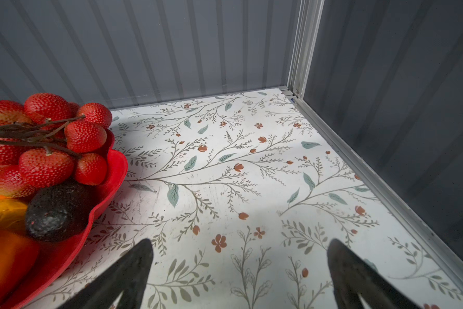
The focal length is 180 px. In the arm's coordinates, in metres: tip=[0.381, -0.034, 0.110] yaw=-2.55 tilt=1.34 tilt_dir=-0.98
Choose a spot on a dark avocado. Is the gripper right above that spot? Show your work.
Dark avocado: pixel (56, 210)
Where the gripper would land: (239, 298)
Gap right in the image: about -0.181 m
Gap up in the image: about 0.058 m
Image right, in the arm's axes = (cos(yaw), sin(yaw)) = (cos(-2.55), sin(-2.55)) = (-0.830, -0.558)
Image up, in the arm's axes = (-sin(yaw), cos(yaw)) = (0.558, -0.830)
Move = gap right * image right + gap up * image up = -0.181 * (-0.830, -0.558) + 0.058 * (0.558, -0.830) = (0.183, 0.053) m
Target = tip + move = (0.381, -0.034) + (0.183, 0.053) = (0.564, 0.019) m
Distance to move = sqrt(0.183^2 + 0.053^2) = 0.191 m
Lined up (within 0.02 m)? 0.191 >= 0.02, so no
